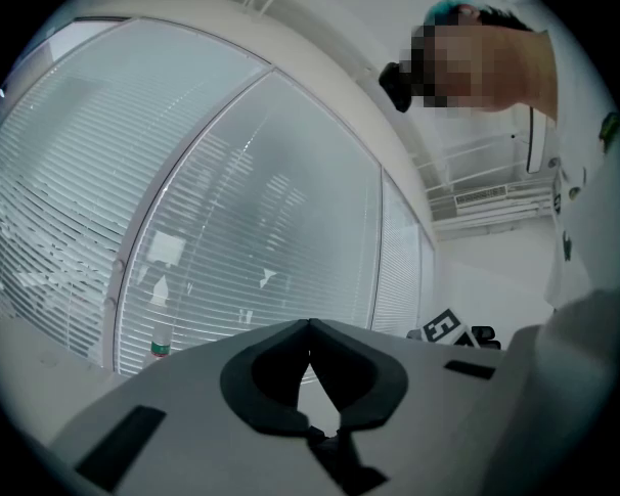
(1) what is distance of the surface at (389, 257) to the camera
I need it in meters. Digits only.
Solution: 1.100
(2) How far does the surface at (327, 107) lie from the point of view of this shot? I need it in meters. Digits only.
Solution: 0.867
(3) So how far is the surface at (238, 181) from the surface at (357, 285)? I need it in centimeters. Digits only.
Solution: 74.5
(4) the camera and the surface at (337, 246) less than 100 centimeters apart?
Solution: yep
